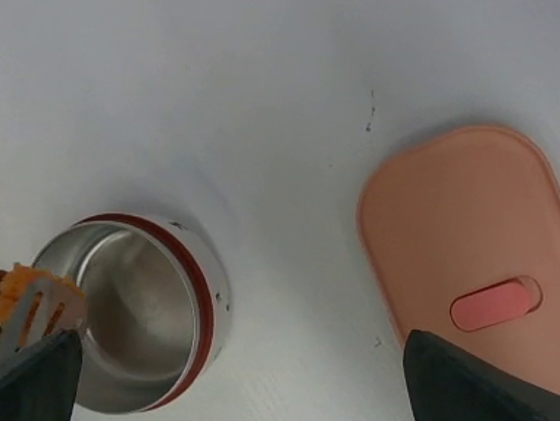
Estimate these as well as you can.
In this image, the depth of the point at <515, 108> is roughly 0.31 m.
Measured point to point, the point at <357, 381> and the point at <515, 108> are 0.17 m apart.
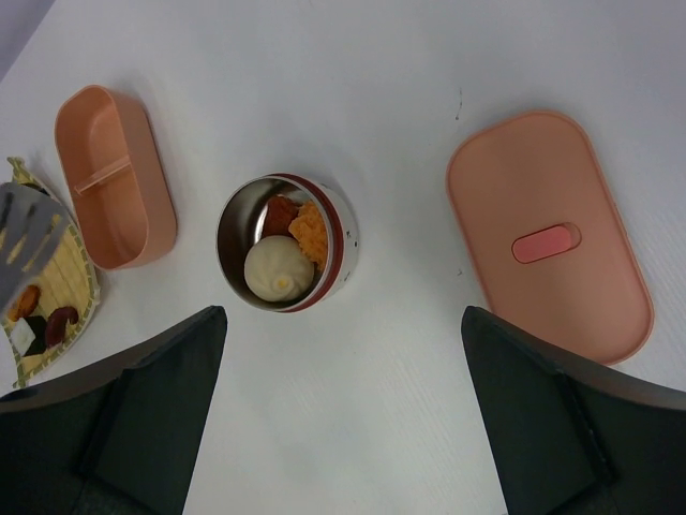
In this image, the depth of the point at <149, 352> is roughly 0.10 m.
Measured point to point, the point at <266, 217> and the point at <566, 229> are 0.24 m apart.
